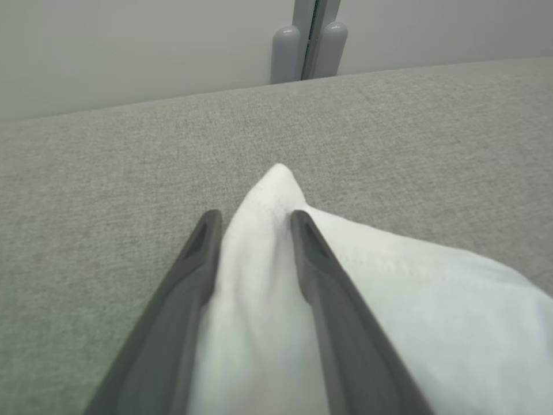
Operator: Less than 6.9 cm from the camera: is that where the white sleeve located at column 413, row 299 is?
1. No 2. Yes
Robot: 1
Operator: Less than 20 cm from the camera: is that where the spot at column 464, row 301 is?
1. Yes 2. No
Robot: 1
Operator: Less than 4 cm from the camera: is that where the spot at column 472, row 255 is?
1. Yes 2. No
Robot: 2
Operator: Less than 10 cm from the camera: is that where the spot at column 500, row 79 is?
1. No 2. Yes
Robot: 1
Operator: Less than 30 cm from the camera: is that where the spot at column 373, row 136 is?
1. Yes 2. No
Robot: 1
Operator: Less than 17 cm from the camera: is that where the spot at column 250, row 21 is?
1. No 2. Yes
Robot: 1
